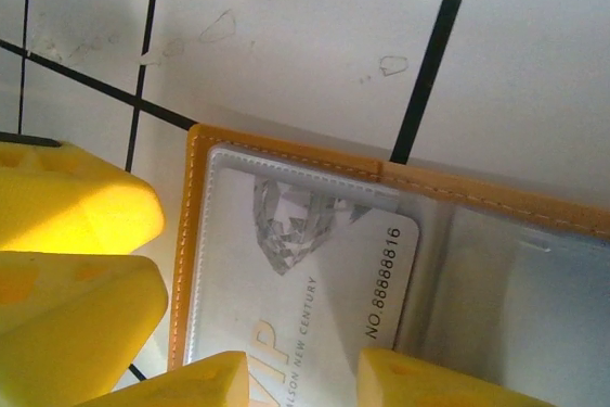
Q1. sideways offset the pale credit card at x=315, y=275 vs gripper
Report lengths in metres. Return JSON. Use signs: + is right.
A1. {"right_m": 0.003}

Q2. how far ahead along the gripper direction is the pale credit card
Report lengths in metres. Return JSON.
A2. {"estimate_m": 0.014}

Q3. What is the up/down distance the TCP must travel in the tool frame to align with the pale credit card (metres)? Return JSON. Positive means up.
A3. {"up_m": 0.016}

